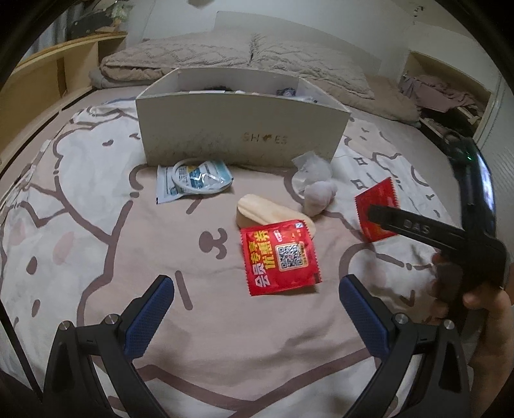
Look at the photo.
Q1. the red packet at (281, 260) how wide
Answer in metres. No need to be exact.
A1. That'd be about 0.06 metres.

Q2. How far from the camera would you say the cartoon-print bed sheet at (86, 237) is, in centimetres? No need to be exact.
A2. The camera is 16 centimetres from the cartoon-print bed sheet at (86, 237).

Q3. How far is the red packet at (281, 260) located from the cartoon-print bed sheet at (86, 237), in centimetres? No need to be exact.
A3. About 21 centimetres, straight-line.

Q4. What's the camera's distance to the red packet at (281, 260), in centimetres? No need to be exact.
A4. It's 17 centimetres away.

